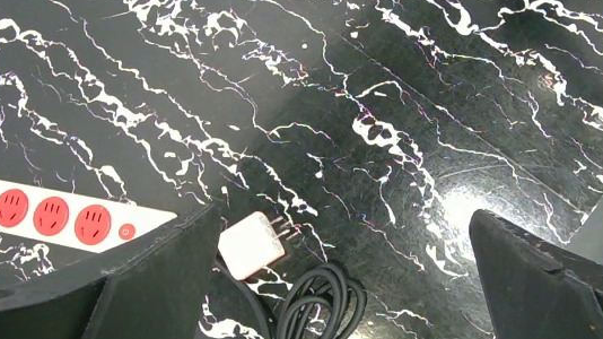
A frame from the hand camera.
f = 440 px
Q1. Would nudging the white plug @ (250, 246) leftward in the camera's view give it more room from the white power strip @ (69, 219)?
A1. no

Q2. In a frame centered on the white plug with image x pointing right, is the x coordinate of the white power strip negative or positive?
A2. negative

